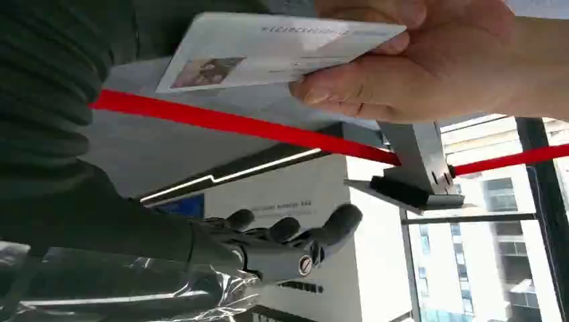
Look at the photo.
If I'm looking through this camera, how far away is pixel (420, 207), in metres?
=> 0.875 meters
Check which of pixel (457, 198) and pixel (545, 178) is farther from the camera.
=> Pixel (545, 178)
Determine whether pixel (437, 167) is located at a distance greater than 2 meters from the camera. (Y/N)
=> N
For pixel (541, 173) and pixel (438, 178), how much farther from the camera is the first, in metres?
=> 1.576 meters
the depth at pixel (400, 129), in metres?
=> 1.082 meters
